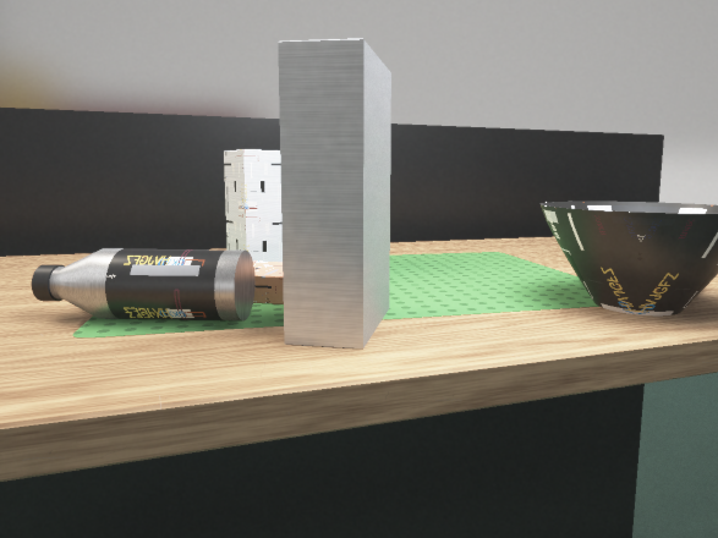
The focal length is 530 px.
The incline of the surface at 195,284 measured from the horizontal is 77 deg.
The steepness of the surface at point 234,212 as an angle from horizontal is 90 deg.
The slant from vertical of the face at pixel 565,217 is 23 deg.
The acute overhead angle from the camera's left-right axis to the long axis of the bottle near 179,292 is 5 deg.
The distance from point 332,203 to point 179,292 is 5.8 inches.
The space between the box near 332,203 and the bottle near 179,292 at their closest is 2.0 inches.
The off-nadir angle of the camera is 80 deg.
